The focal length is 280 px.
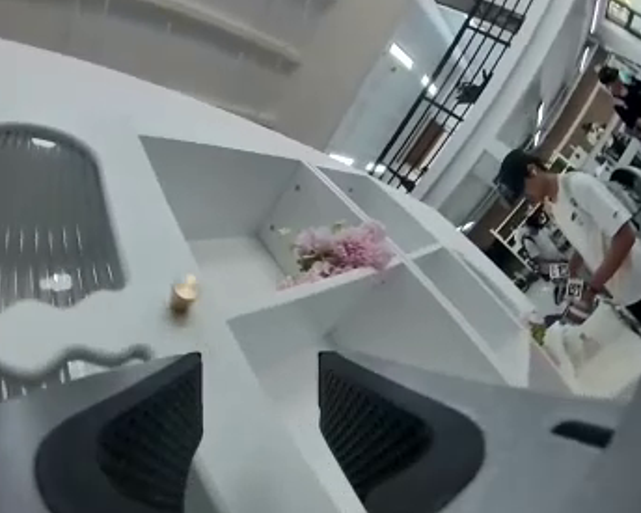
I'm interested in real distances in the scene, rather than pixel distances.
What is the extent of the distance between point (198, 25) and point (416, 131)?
3747mm

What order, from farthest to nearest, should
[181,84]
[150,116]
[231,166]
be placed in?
[181,84] → [150,116] → [231,166]

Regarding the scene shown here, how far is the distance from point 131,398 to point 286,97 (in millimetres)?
6029

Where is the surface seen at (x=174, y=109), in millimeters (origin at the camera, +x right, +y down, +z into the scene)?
(-652, -673, 1053)

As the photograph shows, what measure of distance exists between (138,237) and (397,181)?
473.7cm

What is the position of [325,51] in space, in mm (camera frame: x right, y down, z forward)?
(233, -3781, 4464)

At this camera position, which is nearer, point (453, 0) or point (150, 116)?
point (150, 116)

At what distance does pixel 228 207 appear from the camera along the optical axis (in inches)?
22.59

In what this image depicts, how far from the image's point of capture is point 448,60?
3.76m

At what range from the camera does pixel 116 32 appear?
2.37 metres

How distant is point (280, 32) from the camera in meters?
3.87

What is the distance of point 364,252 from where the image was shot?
0.42 m

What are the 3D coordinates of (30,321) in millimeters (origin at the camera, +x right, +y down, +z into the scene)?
(-167, 46, 113)

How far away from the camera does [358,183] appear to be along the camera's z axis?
2.769 ft

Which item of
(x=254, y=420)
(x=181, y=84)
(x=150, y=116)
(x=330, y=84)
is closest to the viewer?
(x=254, y=420)

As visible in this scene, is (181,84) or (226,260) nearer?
(226,260)

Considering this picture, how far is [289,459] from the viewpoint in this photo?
0.548ft

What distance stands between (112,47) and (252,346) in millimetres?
4500

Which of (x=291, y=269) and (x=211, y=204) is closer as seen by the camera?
(x=211, y=204)

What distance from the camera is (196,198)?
19.25 inches

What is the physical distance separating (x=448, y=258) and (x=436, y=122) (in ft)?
13.64

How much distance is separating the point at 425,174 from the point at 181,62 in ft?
13.38

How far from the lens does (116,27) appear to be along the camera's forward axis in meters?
2.31
